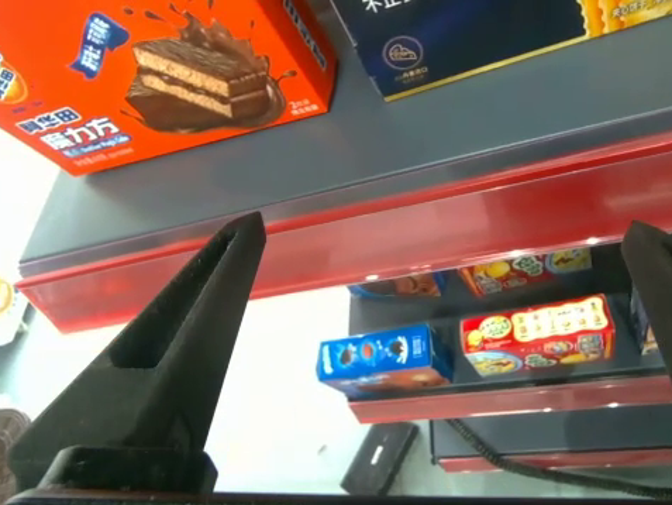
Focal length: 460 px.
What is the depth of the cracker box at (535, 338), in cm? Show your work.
Real span ≈ 14.9 cm
Opposite edges: (464, 351), (614, 324)
Span in pixels = √((614 - 464)² + (351 - 324)²) = 152 px
Depth = focal length · real span / span in pixels = 460 · 14.9 / 152 = 45.1 cm
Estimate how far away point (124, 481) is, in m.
0.065
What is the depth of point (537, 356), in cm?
48.4
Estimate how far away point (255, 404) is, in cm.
120.2
